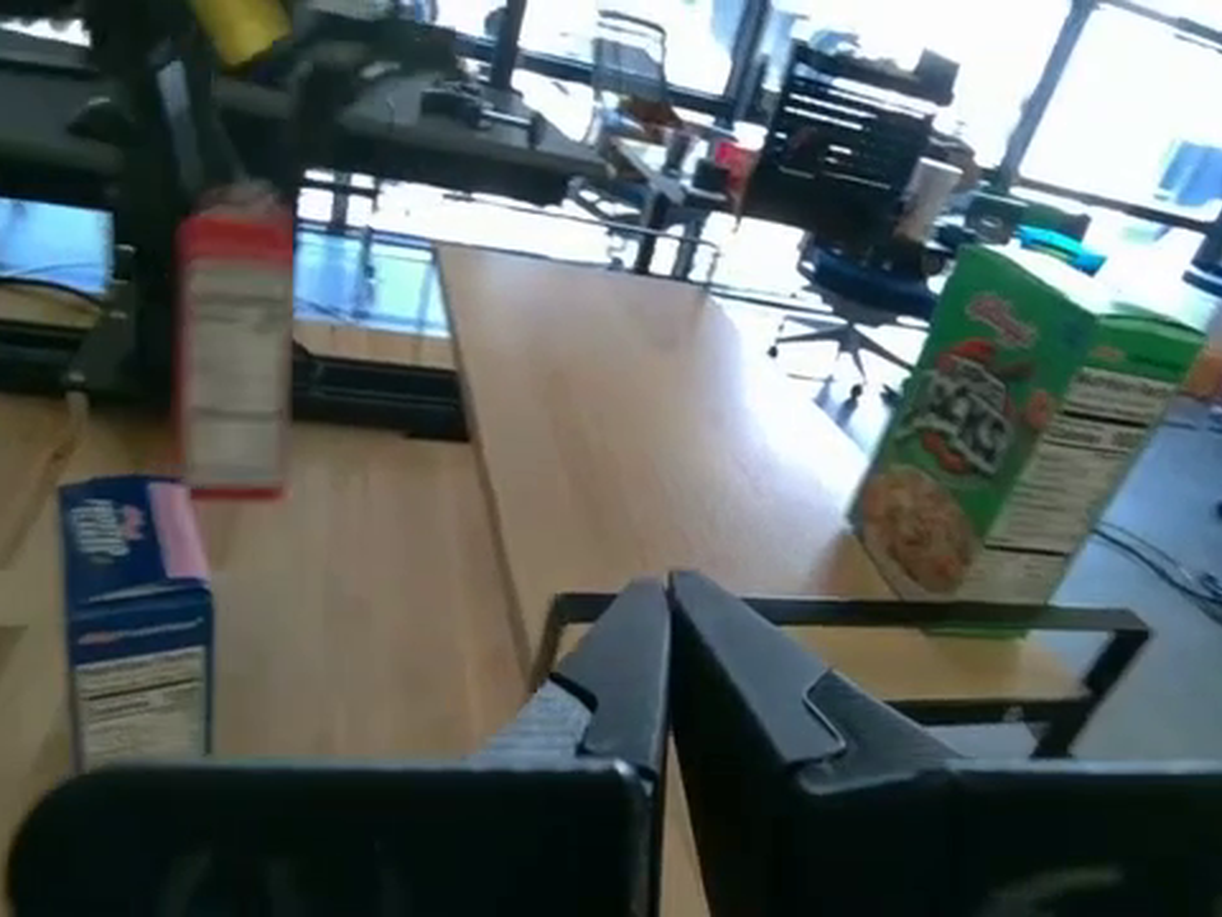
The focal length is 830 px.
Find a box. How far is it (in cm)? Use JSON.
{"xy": [1050, 370], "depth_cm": 24.7}
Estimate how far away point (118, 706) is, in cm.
26.7
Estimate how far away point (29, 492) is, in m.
0.463
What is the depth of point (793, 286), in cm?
366.4
